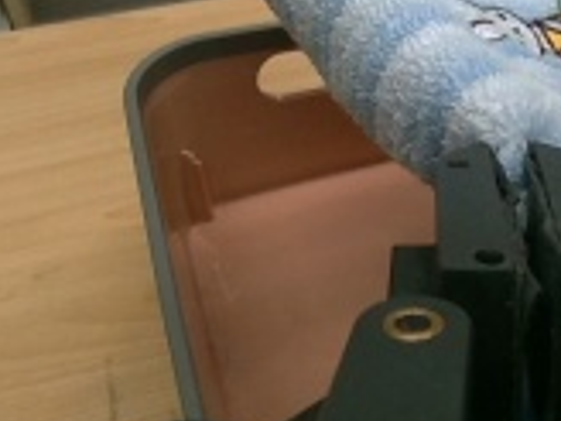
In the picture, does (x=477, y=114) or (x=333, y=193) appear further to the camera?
(x=333, y=193)

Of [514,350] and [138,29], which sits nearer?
[514,350]

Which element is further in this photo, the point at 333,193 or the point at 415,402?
the point at 333,193

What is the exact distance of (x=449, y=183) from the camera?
9.6 centimetres

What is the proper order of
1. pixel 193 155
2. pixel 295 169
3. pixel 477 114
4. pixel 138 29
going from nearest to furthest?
pixel 477 114 < pixel 193 155 < pixel 295 169 < pixel 138 29

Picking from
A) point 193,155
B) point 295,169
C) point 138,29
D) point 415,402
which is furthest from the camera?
point 138,29

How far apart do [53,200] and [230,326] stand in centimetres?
12.0

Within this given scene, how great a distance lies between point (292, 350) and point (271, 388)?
0.018m

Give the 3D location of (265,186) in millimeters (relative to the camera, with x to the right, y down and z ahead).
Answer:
(-6, -12, 368)

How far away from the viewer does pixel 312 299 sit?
0.323m

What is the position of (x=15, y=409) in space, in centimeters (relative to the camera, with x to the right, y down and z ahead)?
(-9.5, 7.3, 30.4)

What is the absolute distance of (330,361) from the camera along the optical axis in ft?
0.987

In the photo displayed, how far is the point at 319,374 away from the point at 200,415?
0.111 metres

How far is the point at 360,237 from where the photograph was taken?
0.346m

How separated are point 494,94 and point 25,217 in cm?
29.7

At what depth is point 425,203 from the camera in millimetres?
357

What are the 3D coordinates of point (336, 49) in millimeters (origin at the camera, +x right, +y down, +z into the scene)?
(11, -32, 148)

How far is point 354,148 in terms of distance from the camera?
14.46 inches

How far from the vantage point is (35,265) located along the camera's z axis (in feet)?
1.161

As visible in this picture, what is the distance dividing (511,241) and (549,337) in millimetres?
12

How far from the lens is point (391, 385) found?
0.063 metres

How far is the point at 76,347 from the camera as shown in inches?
12.61
